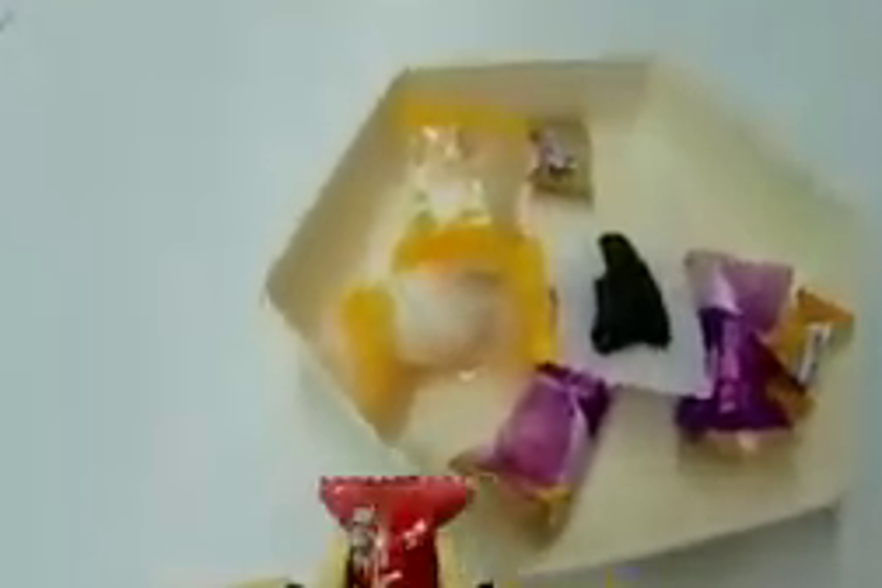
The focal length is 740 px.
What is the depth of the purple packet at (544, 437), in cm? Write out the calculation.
Physical size ≈ 4.4 cm
Opposite edges: (505, 495), (586, 377)
Size in pixels = √((586 - 505)² + (495 - 377)²) = 143 px
Depth = focal length × physical size / size in pixels = 740 × 4.4 / 143 = 22.8 cm
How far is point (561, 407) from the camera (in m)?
0.219
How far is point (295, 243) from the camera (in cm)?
24.7
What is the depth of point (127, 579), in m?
0.215
